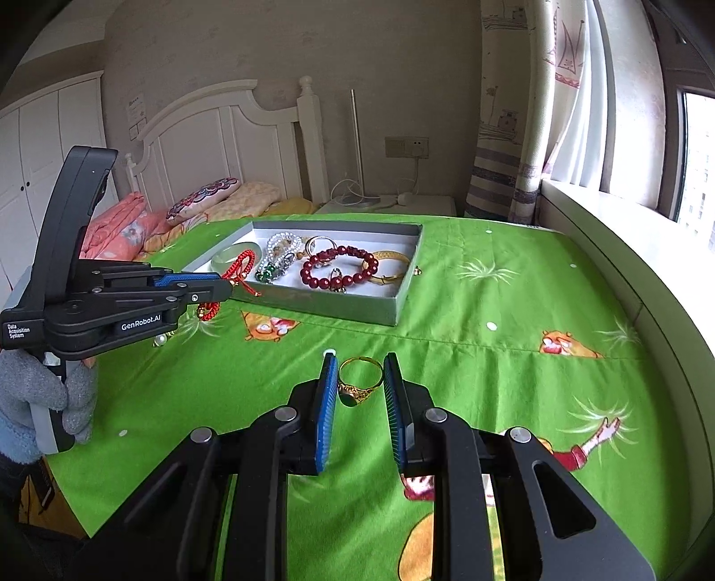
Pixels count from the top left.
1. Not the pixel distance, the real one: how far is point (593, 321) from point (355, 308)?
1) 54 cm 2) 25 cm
2
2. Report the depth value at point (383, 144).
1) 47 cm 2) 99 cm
2
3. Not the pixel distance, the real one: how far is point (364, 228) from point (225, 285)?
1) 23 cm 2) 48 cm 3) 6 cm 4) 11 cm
1
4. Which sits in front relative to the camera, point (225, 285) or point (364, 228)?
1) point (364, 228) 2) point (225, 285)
2
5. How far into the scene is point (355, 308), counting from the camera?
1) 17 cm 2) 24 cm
2
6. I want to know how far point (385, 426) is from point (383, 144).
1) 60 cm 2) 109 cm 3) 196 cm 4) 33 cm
2
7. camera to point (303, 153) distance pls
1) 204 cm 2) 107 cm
2
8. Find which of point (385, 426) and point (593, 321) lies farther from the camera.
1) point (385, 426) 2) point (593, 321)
2
